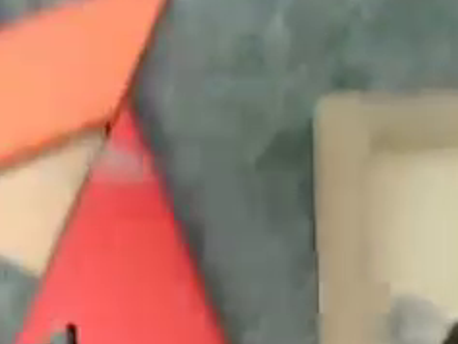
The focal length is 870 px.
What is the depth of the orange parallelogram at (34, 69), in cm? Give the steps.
Real size ≈ 2.8 cm
Edges: (15, 20), (62, 143)
Size in the image = √((62 - 15)² + (143 - 20)²) = 132 px
Distance = focal length · real size / size in the image = 870 · 2.8 / 132 = 18.5 cm
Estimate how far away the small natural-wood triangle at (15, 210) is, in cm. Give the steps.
Real size ≈ 2.4 cm
Edges: (0, 171), (39, 272)
Size in the image = √((39 - 0)² + (272 - 171)²) = 108 px
Distance = focal length · real size / size in the image = 870 · 2.4 / 108 = 19.3 cm
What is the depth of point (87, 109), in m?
0.19
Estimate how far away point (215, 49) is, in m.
0.20
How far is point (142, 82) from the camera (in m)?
0.20
